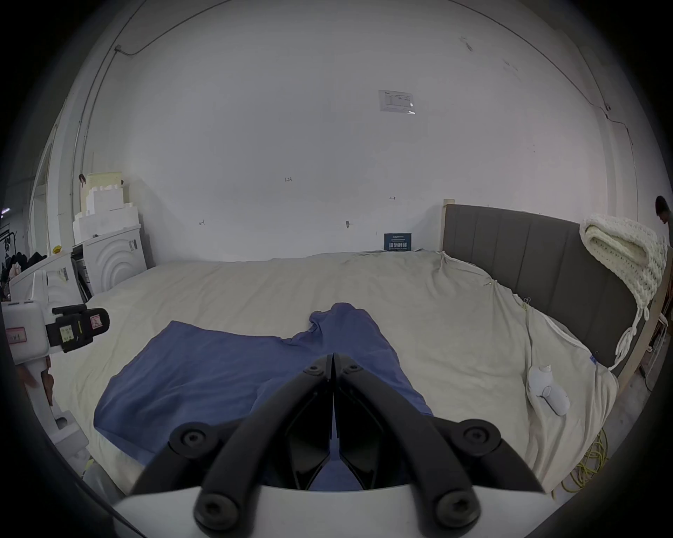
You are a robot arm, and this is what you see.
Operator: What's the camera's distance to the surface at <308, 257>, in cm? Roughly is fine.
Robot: Roughly 113 cm from the viewpoint.
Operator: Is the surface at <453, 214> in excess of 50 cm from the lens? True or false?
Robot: True.
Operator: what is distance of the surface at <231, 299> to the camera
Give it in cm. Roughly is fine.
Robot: The camera is 64 cm from the surface at <231, 299>.
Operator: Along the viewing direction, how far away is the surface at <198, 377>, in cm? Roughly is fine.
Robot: It's roughly 30 cm from the lens.
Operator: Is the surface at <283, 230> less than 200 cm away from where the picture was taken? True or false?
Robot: True.
